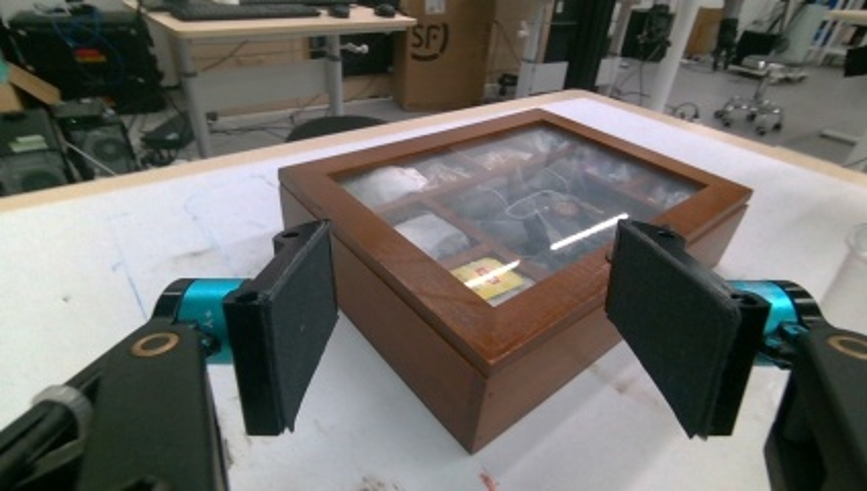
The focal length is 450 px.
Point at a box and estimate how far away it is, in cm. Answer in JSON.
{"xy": [440, 50], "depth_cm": 259.2}
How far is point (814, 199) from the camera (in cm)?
44.8
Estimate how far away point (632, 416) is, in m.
0.218
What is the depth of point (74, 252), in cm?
29.5
